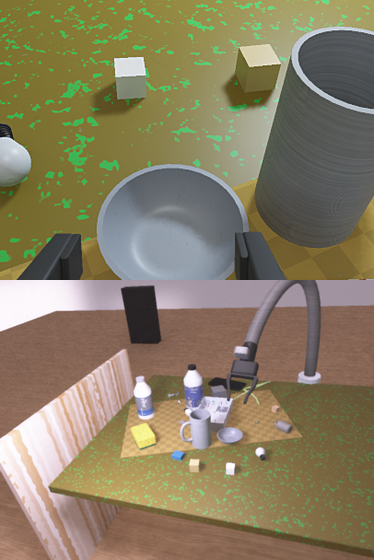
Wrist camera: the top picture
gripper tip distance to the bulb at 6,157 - 166 mm.
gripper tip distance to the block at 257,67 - 233 mm.
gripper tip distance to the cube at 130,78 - 214 mm.
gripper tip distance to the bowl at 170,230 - 128 mm.
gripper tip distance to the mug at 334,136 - 104 mm.
